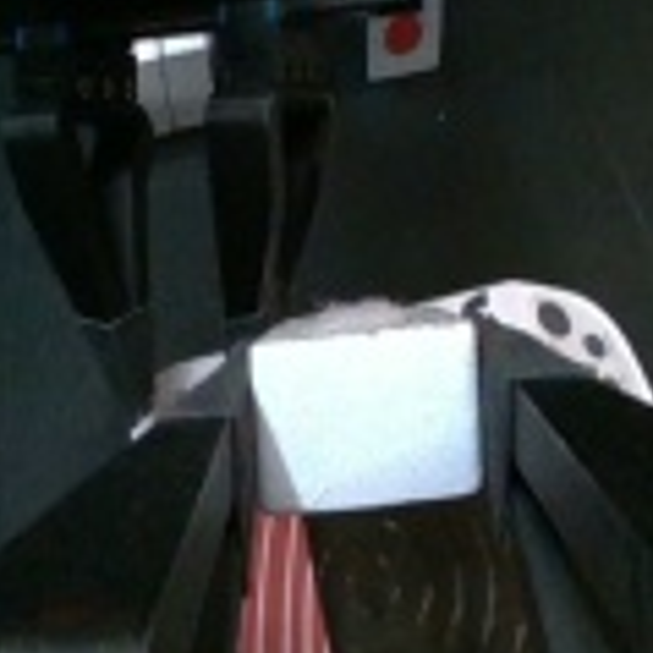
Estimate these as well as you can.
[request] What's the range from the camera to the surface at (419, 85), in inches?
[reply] Approximately 16 inches.
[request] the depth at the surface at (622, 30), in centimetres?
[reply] 41 centimetres, roughly.
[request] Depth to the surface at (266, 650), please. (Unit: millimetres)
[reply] The surface at (266, 650) sits about 240 millimetres away.
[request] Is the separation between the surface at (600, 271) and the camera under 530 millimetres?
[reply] Yes
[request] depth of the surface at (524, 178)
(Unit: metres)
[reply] It's 0.37 metres away.
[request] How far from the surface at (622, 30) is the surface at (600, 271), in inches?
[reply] Approximately 5 inches.
